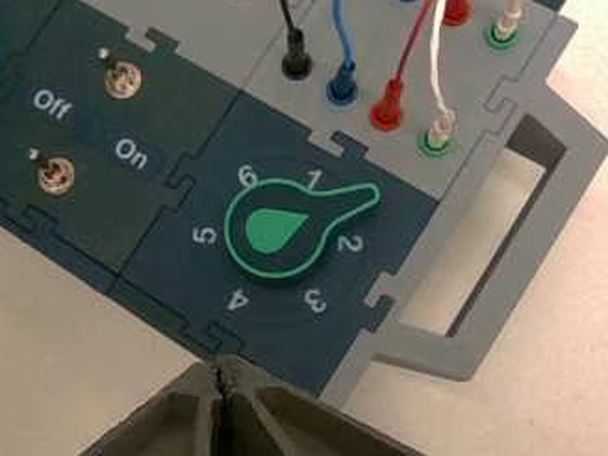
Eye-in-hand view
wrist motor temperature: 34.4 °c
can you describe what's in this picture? a gripper is near a board with a numbered dial, two toggle switches, some plugged-in coloured wires and a handle on the side.
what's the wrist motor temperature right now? the wrist motor is at 34.4 °c.
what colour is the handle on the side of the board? the handle is grey.
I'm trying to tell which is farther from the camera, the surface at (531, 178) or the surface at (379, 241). surface at (531, 178)
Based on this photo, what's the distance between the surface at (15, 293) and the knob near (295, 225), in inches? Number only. 7.5
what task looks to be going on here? operating controls on a task board
